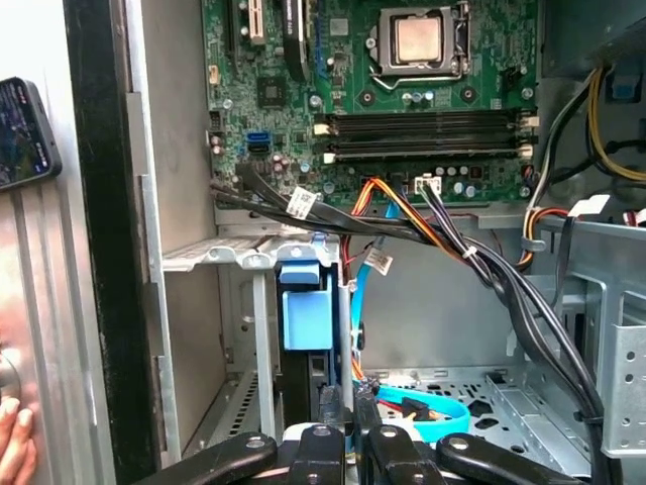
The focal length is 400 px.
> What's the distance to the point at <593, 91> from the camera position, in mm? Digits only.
275
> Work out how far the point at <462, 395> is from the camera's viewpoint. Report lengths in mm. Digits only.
314
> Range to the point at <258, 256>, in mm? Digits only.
173
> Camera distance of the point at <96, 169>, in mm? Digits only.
153
